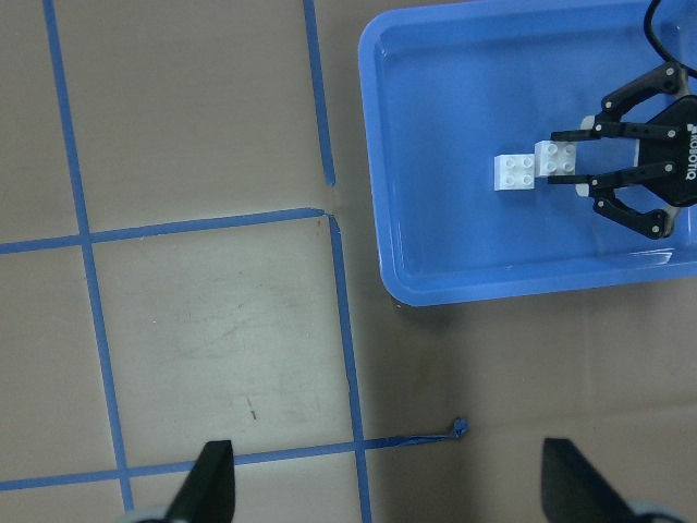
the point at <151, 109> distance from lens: 480 mm.
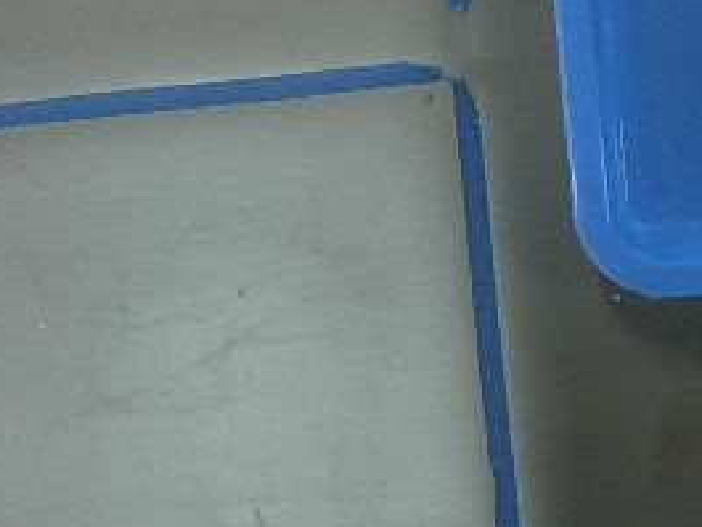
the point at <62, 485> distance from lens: 543 mm.
